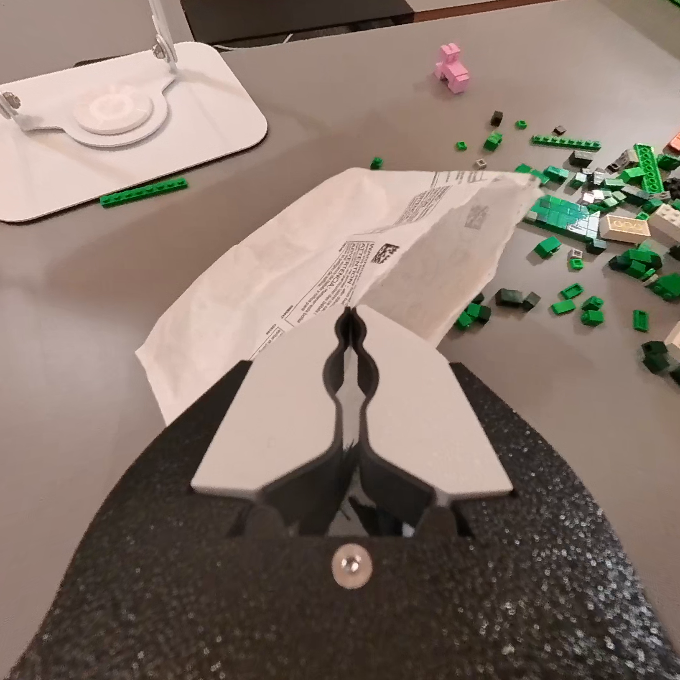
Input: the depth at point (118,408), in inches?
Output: Roughly 8.1 inches from the viewpoint.
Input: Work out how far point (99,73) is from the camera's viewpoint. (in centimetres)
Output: Its depth is about 31.5 centimetres.
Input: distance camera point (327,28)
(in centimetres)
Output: Roughly 37.3 centimetres from the viewpoint.
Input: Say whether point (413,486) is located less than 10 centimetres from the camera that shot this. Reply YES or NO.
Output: YES
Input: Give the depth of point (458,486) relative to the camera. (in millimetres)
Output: Maybe 65 millimetres.
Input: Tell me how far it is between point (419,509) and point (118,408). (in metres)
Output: 0.202 metres
